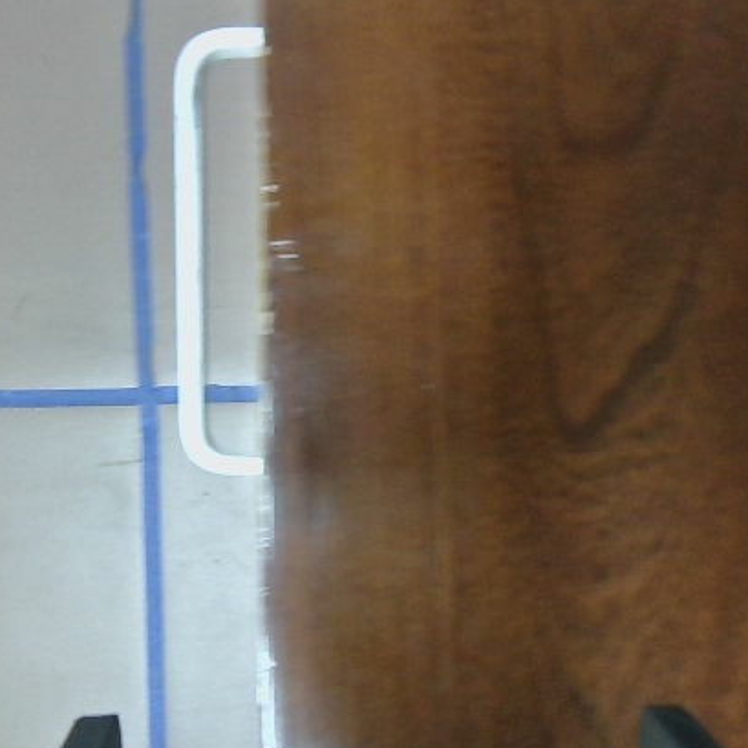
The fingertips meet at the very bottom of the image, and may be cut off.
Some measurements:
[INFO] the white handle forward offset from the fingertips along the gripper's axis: 33.0 centimetres
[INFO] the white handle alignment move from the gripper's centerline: Left 5.6 centimetres, up 23.1 centimetres
